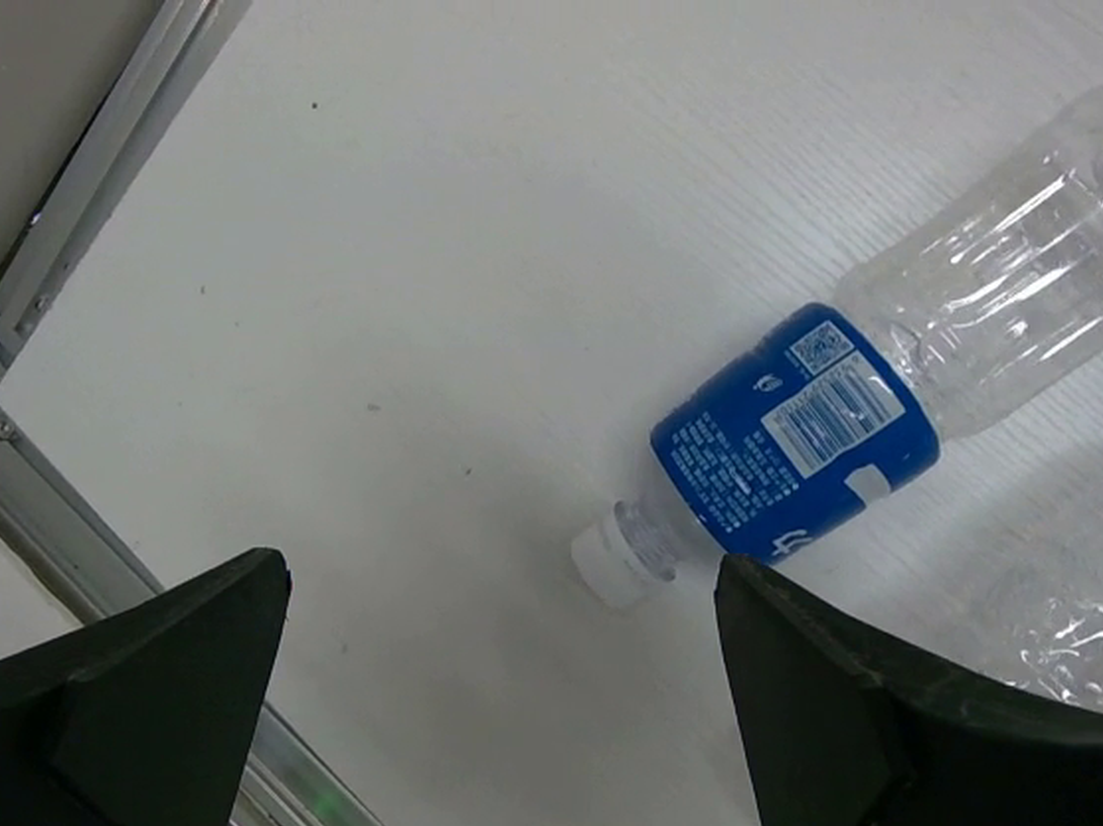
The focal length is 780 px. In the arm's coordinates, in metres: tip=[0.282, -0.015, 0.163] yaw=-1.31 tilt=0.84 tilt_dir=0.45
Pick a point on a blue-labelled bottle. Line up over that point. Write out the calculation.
Blue-labelled bottle: at (1046, 261)
Where the gripper would land: (597, 501)
Gap right in the image ≈ 0.151 m
Gap up in the image ≈ 0.084 m
Image right, in the arm's axes = (cos(yaw), sin(yaw)) = (cos(-1.31), sin(-1.31)) = (0.258, -0.966)
Image up, in the arm's axes = (-sin(yaw), cos(yaw)) = (0.966, 0.258)
Move = gap right × image right + gap up × image up = 0.151 × (0.258, -0.966) + 0.084 × (0.966, 0.258) = (0.120, -0.124) m
New position = tip + move = (0.282, -0.015) + (0.120, -0.124) = (0.402, -0.139) m
Length of the move = √(0.120² + (-0.124)²) = 0.173 m
Lined up to begin with (within 0.02 m)? 0.173 ≥ 0.02, so no
